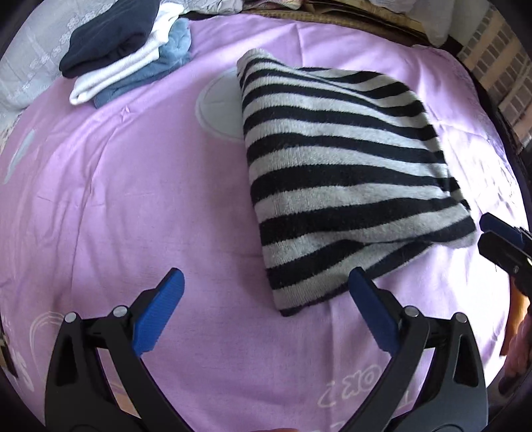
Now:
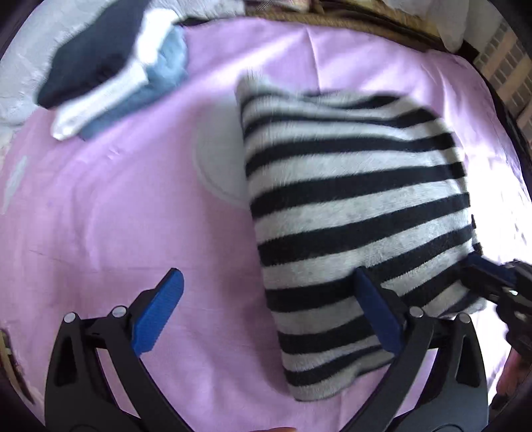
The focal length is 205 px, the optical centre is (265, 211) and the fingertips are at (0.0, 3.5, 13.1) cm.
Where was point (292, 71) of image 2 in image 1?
[281, 53]
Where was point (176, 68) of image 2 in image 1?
[183, 49]
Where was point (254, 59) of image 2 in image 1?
[250, 45]
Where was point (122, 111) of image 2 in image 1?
[135, 82]
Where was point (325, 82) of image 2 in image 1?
[308, 62]
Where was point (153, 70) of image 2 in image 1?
[164, 48]
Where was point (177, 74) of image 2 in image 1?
[183, 55]
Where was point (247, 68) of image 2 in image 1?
[244, 49]
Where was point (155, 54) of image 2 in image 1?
[167, 36]
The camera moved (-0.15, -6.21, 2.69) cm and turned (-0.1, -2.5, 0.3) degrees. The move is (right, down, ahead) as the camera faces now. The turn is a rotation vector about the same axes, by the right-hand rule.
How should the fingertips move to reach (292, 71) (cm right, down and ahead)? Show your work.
In image 1: (281, 53)
Lens distortion: too large to triangulate
Depth ≈ 22.1 cm
Right of the camera ≈ 3.6 cm
Down from the camera ≈ -18.3 cm
From the fingertips = (right, down, depth) − fingertips = (3.6, -18.3, 22.1) − (0.0, 3.5, 13.1) = (3.6, -21.8, 9.0) cm
Between the fingers? no
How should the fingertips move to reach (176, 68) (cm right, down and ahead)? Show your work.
In image 1: (183, 49)
Lens distortion: too large to triangulate
Depth ≈ 19.8 cm
Right of the camera ≈ -11.6 cm
Down from the camera ≈ -18.6 cm
From the fingertips = (right, down, depth) − fingertips = (-11.6, -18.6, 19.8) − (0.0, 3.5, 13.1) = (-11.6, -22.1, 6.7) cm
Between the fingers? no
